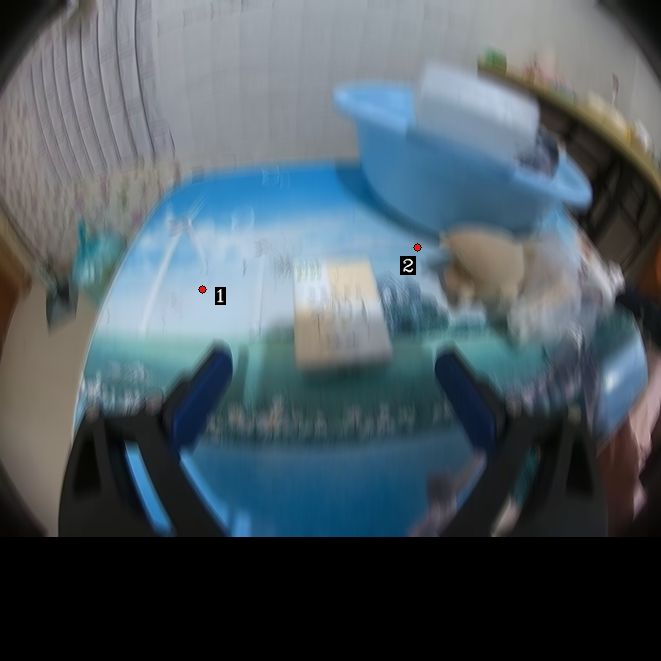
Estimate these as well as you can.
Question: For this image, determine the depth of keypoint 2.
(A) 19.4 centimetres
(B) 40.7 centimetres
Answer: (A)

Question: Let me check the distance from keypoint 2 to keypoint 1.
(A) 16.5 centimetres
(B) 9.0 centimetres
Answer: (A)

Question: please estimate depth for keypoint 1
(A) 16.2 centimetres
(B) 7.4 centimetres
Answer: (A)

